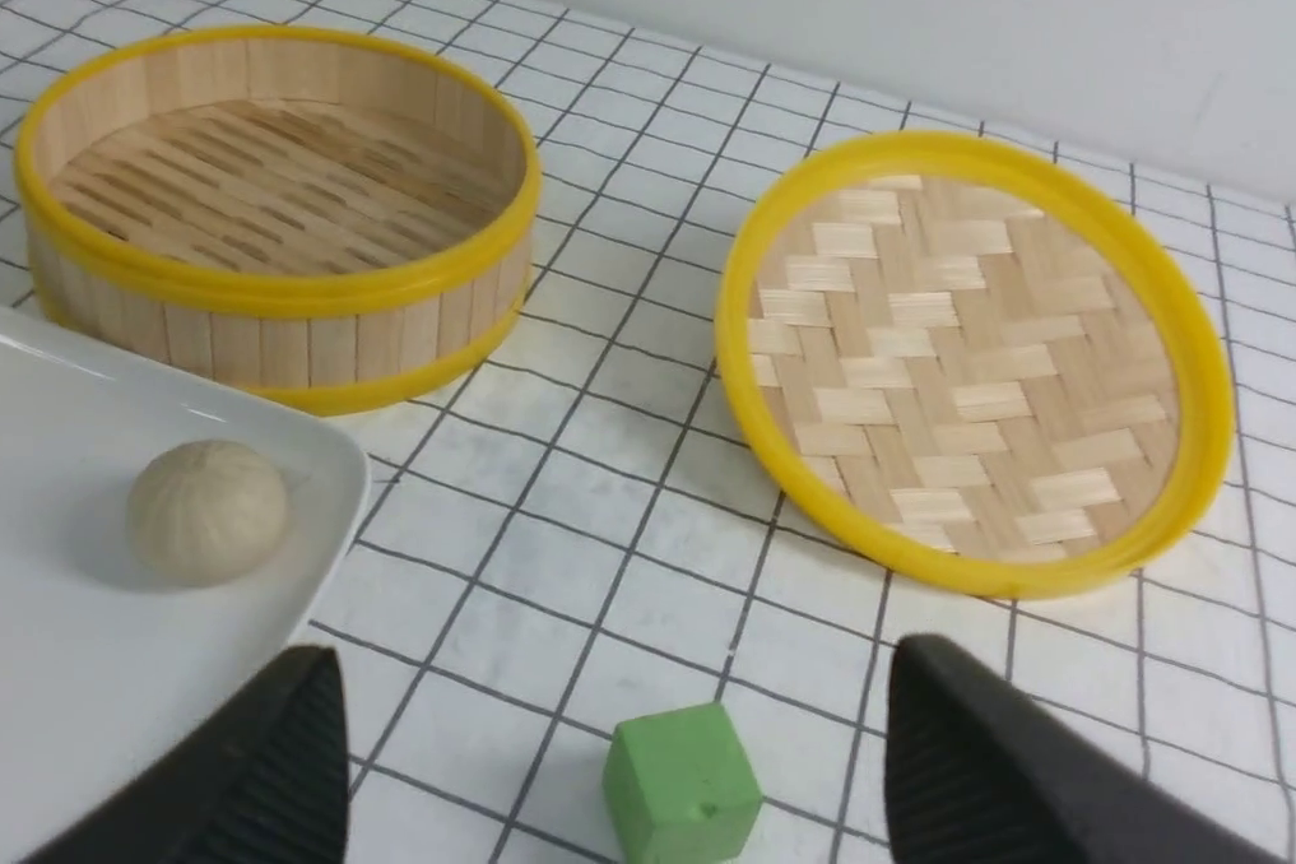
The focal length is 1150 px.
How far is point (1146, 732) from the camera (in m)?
0.411
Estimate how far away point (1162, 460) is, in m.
0.493
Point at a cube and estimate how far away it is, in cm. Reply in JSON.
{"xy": [679, 780], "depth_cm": 33.3}
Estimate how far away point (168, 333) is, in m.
0.451
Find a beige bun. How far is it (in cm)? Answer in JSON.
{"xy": [207, 511], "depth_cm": 38.1}
